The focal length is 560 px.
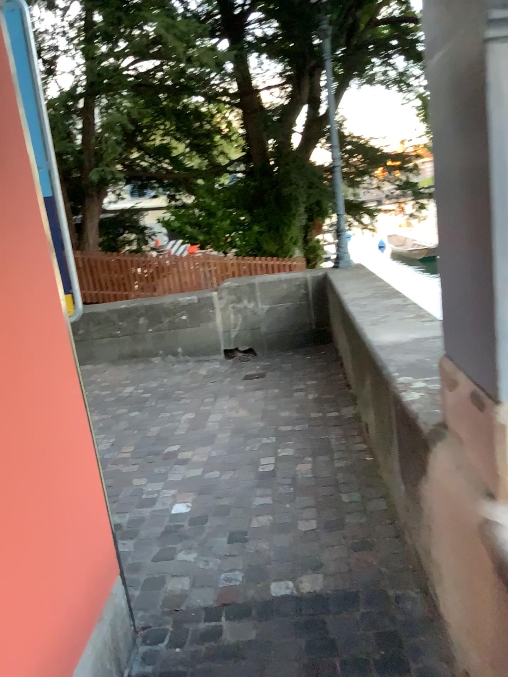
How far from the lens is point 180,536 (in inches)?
98.7

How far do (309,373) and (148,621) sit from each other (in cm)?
321

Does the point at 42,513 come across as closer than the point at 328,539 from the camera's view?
Yes

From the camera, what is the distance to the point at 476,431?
1380 mm

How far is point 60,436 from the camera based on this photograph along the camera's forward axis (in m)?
1.48

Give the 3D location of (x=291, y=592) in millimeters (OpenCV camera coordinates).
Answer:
(140, 955, 2055)

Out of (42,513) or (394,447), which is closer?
(42,513)

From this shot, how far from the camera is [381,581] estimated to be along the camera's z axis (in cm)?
203

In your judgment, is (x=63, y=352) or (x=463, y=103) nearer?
(x=463, y=103)

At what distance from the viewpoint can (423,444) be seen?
5.80ft

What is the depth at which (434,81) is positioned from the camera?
1.47m

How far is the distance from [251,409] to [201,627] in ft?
7.53

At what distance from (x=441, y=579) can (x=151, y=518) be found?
1463 mm

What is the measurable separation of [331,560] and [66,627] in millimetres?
1127

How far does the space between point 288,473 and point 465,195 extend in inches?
82.4

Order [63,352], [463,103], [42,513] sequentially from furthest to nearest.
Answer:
[63,352]
[42,513]
[463,103]

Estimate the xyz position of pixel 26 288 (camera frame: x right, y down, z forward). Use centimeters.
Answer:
(-56, -11, 140)

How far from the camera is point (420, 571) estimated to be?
1.96 meters

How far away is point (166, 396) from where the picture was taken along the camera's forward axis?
4.75 m

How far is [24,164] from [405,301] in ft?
9.01

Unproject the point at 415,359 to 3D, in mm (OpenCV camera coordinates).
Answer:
(679, 119, 2350)

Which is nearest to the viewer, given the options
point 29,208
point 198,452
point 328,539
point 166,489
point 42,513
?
point 42,513

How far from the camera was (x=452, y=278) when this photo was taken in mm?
1393
